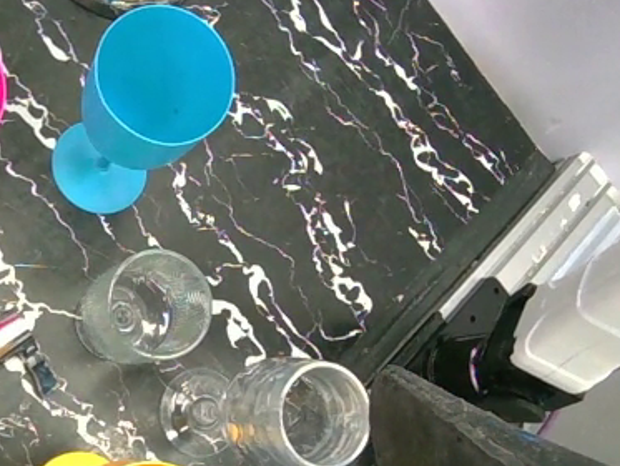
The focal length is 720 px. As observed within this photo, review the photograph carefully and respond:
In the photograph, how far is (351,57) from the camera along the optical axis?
27.15 inches

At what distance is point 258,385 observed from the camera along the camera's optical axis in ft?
1.336

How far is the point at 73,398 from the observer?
492mm

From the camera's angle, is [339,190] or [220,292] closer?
[220,292]

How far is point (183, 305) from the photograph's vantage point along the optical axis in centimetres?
48.6

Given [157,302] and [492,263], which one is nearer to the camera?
[157,302]

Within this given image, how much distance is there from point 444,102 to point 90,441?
46.1 cm

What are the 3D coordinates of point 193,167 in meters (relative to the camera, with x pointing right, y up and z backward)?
(-0.095, 0.053, -0.583)

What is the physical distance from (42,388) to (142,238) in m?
0.138

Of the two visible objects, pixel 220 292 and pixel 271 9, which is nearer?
pixel 220 292

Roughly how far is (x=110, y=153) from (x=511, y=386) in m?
0.329

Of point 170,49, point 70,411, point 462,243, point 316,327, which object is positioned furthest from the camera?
point 462,243

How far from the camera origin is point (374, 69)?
700mm

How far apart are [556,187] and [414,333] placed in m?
0.237

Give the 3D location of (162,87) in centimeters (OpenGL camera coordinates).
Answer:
(-9.5, 9.3, -46.0)

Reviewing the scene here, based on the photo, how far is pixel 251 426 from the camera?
40.0 centimetres

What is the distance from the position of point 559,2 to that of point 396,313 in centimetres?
31.1

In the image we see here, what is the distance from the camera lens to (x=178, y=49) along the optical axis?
43.5cm

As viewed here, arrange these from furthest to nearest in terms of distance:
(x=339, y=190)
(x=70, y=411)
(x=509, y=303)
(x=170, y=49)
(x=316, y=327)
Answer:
(x=339, y=190), (x=316, y=327), (x=509, y=303), (x=70, y=411), (x=170, y=49)

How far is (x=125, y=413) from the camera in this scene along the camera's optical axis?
0.510m

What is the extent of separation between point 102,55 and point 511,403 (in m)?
0.382

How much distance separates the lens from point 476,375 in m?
0.572

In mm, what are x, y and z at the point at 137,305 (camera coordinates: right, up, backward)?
(-124, -51, -502)
